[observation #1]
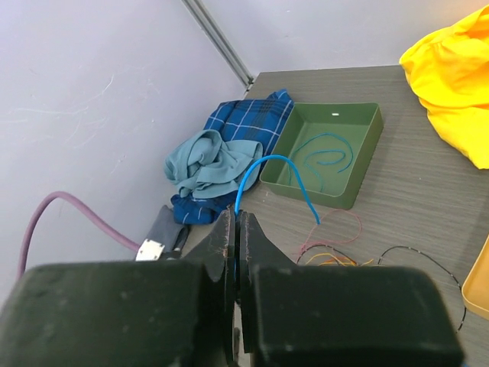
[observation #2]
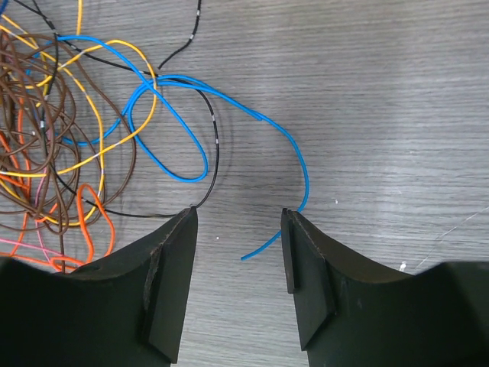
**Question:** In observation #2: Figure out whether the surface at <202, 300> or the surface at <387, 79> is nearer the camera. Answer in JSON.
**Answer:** {"value": "surface at <387, 79>"}

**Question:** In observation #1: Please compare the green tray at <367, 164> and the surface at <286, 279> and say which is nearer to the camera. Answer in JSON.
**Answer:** {"value": "surface at <286, 279>"}

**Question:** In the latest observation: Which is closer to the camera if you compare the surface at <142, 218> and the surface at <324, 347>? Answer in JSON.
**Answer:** {"value": "surface at <324, 347>"}

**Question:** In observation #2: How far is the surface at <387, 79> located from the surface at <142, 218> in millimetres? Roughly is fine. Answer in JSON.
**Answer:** {"value_mm": 169}

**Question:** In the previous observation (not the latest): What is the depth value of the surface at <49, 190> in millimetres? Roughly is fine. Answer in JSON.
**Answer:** {"value_mm": 629}

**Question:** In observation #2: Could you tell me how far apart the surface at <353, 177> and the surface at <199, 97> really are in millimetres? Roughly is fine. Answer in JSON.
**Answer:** {"value_mm": 101}

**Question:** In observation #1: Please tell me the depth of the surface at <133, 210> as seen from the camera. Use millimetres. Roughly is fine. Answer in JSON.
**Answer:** {"value_mm": 778}

